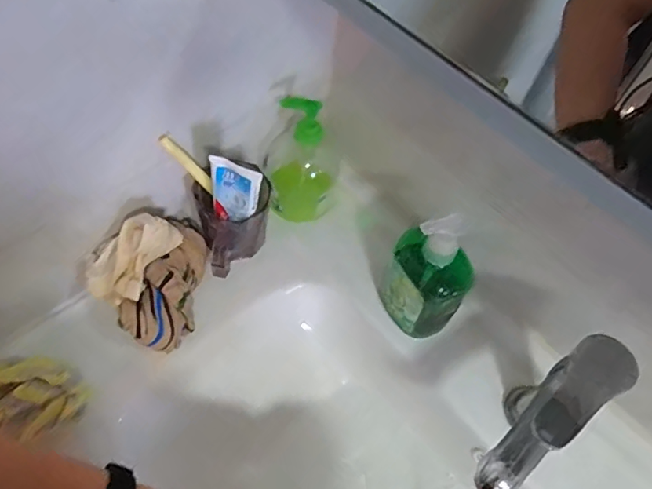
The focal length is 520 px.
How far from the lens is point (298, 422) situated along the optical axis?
61.9cm

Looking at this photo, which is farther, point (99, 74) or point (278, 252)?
point (278, 252)

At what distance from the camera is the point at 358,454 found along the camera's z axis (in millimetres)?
620

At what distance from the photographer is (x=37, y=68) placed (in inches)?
13.76

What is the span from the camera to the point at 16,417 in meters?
0.445

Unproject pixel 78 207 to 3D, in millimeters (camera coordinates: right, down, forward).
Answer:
(-224, -33, 462)

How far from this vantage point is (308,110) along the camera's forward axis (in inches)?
20.75

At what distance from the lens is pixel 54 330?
55.5 cm

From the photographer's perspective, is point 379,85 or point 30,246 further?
point 379,85

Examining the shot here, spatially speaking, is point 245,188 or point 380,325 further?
point 380,325

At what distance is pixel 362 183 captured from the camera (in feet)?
2.095

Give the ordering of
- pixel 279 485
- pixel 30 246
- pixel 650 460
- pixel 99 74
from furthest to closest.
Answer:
1. pixel 279 485
2. pixel 650 460
3. pixel 30 246
4. pixel 99 74

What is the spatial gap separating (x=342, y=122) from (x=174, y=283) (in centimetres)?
27.1

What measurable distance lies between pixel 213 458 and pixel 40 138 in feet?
1.284

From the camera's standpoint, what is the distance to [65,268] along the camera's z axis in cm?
49.9

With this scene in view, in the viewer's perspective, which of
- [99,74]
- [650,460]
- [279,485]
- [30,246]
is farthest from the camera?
[279,485]

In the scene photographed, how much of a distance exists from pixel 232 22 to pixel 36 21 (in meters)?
0.167

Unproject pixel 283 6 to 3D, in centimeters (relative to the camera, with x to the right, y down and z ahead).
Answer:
(-3.9, -21.9, 47.9)

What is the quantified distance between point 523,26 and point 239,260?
0.594 metres

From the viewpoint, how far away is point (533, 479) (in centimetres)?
57.7

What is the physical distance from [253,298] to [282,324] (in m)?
0.048

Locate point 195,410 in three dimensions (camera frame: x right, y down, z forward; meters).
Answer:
(-0.147, 0.187, 0.581)

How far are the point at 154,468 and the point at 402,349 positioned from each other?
1.012ft
